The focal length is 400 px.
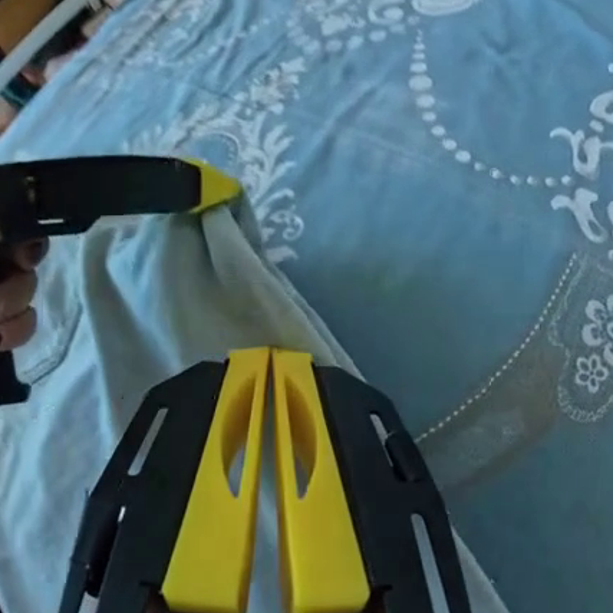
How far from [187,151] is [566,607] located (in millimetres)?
666

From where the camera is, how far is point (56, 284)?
1.563 ft

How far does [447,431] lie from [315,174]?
0.304 m

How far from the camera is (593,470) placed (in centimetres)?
23.9

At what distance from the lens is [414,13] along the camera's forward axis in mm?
523

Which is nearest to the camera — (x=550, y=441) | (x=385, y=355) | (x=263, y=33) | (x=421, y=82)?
(x=550, y=441)

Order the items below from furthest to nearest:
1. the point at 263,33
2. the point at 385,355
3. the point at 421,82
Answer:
the point at 263,33
the point at 421,82
the point at 385,355

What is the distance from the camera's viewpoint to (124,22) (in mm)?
976

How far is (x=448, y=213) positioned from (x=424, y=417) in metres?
0.191

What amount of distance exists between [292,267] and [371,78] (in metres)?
0.292

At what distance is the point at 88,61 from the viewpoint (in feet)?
3.106

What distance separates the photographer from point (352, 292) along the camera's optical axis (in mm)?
369

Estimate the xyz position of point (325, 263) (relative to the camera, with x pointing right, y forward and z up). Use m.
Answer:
(0.018, 0.392, 0.042)

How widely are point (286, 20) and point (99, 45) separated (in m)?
0.712

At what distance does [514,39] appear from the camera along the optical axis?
43.7 centimetres

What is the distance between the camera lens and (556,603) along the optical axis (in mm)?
205

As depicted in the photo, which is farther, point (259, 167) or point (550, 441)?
point (259, 167)

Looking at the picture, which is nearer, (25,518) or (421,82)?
(25,518)

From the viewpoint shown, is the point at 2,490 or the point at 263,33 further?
the point at 263,33

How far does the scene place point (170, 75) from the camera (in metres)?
0.688

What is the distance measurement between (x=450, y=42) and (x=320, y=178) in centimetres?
28.2

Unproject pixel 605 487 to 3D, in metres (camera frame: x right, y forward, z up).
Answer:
(0.223, 0.230, -0.121)

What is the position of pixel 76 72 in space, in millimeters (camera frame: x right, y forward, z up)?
(-629, 945, 693)
